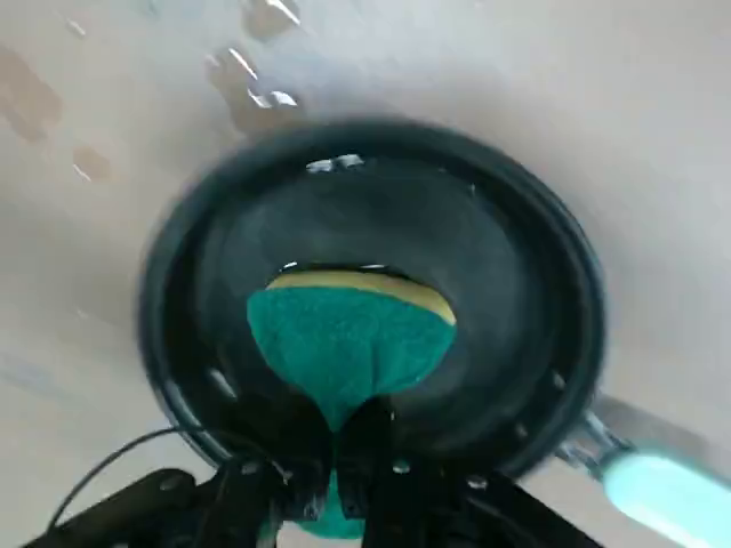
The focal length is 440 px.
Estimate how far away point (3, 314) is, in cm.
19.2
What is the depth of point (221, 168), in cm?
14.0
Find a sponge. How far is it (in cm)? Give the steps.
Position in the image: (351, 337)
Edge pixels: (277, 371), (423, 286)
Span in pixels = sqrt((423 - 277)^2 + (371 - 286)^2) = 169 px
Real span ≈ 5.8 cm
Distance = focal length * real span / span in pixels = 440 * 5.8 / 169 = 15.1 cm
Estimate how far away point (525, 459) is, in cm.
16.7
